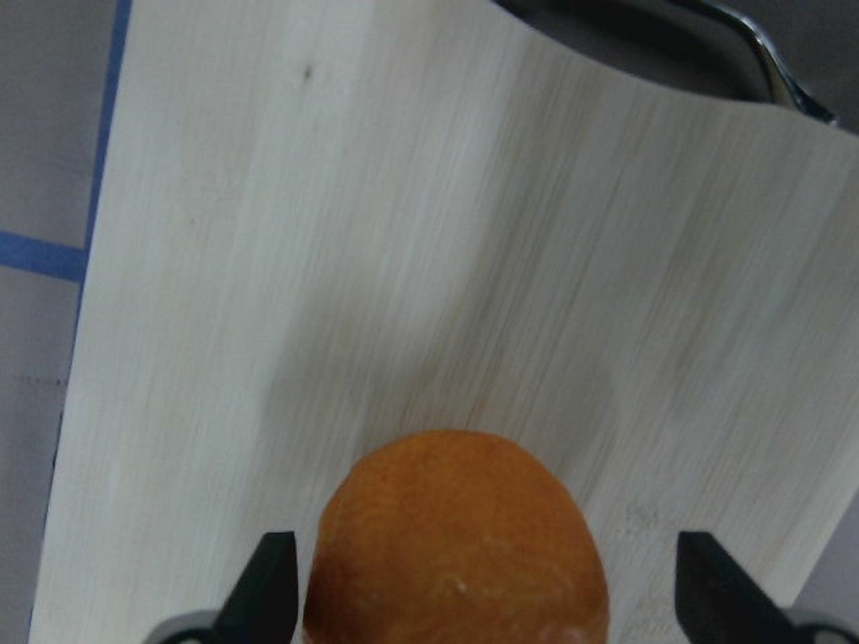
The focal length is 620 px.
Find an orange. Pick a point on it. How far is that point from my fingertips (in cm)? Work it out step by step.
Where the fingertips would meet: pixel (481, 547), depth ≈ 16.0 cm
Orange: pixel (451, 540), depth ≈ 12.6 cm
Forward = object depth - fingertip depth = 12.6 - 16.0 = -3.4 cm
Right of the fingertips ≈ -0.9 cm
Down from the fingertips ≈ -1.4 cm
Straight-line distance = sqrt(forward^2 + right^2 + down^2) = sqrt((-3.4)^2 + (-0.9)^2 + (-1.4)^2) = 3.8 cm
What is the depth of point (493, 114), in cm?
15.9
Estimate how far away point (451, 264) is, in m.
0.169
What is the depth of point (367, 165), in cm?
16.1
